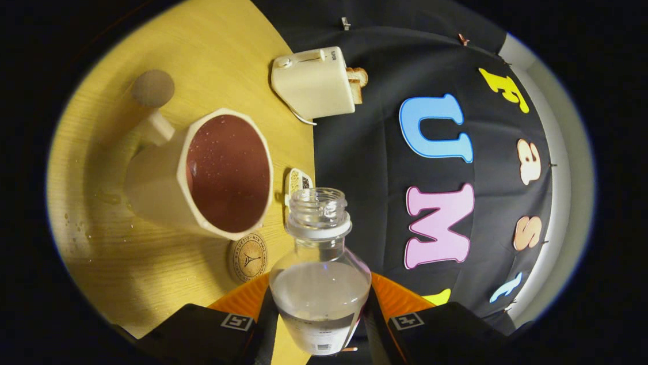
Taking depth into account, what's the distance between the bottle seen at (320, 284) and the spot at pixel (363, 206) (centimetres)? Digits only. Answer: 57.9
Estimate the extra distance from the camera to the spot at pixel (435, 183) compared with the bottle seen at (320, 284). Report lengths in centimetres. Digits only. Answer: 51.4
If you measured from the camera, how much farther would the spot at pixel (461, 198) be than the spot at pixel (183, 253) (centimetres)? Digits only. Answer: 44.3
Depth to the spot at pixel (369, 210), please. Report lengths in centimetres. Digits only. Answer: 64.0
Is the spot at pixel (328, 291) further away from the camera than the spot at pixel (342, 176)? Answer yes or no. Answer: No
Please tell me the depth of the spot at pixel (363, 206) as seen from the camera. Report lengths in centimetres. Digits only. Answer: 64.5
